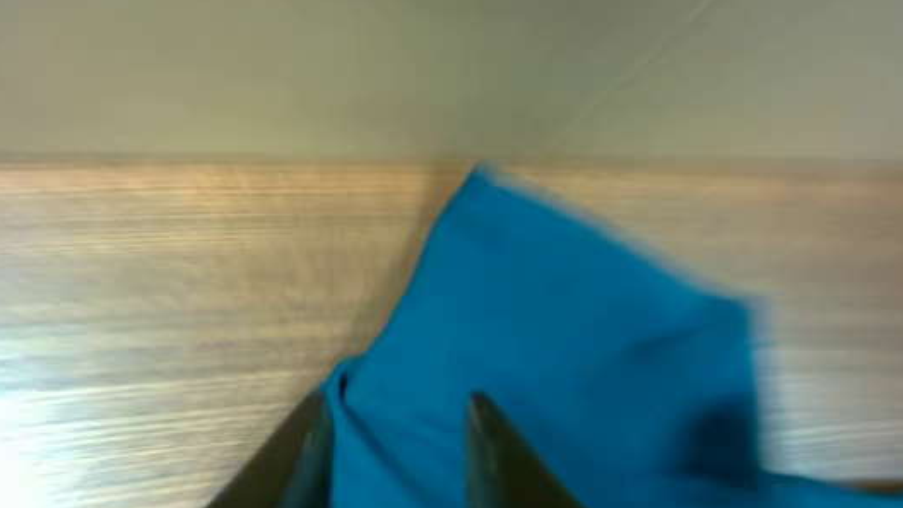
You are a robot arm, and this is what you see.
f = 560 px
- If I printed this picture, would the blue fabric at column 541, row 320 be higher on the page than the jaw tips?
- Yes.
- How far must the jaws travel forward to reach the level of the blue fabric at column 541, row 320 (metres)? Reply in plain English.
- Along the tool axis, the blue fabric at column 541, row 320 sits beyond the tool tip by 0.142 m.
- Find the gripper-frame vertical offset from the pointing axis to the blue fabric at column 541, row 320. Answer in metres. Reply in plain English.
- The TCP, moving up or down in gripper coordinates to center on the blue fabric at column 541, row 320, needs to go 0.084 m down.
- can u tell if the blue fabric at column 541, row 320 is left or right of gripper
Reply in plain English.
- To bring the tool in line with the blue fabric at column 541, row 320, nudge it right.
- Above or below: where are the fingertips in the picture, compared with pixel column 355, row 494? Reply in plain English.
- In the picture, the fingertips are above pixel column 355, row 494.
